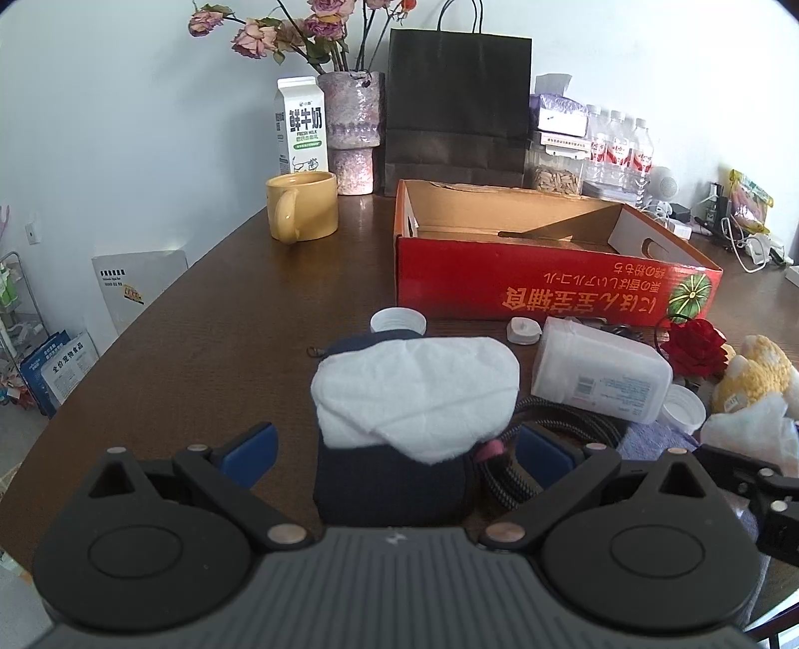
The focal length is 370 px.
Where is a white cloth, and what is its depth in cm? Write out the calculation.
Location: (428, 397)
Opposite edges: (314, 401), (515, 401)
Apparent span = 515 − 314 = 201 px
Physical span ≈ 9.8 cm
Distance = focal length × physical span / apparent span = 370 × 9.8 / 201 = 18.0 cm
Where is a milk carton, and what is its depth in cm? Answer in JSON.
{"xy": [298, 100], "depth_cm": 51.5}
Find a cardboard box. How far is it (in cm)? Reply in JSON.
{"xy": [478, 253], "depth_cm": 26.4}
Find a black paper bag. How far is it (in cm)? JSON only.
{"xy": [456, 91], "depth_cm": 54.5}
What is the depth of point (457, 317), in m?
0.299
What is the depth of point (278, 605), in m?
0.041
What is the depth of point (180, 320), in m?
0.308
